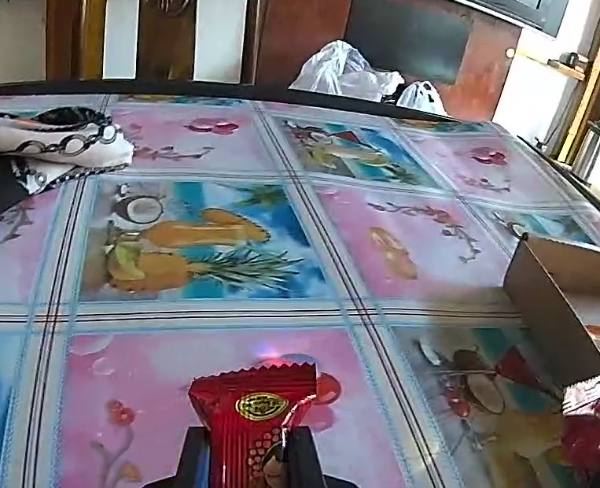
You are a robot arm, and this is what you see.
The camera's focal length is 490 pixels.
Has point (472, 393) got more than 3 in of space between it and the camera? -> Yep.
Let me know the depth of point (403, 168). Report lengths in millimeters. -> Depth: 430 mm.
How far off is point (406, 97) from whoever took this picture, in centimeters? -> Its depth is about 141.0 cm.
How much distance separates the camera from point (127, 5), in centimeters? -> Around 124.7 cm.
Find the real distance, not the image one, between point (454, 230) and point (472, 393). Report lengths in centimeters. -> It's about 16.3 cm.
